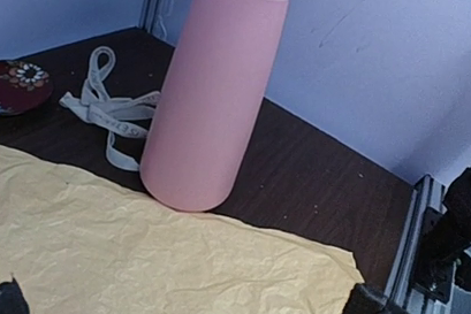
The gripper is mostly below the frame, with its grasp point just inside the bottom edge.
Could you tell me how far to the left or right the pink vase is from the fingers?
About 3.4 centimetres to the right.

Tell me the along-axis distance from the gripper's tips to the pink vase.
The pink vase is 28.3 centimetres ahead.

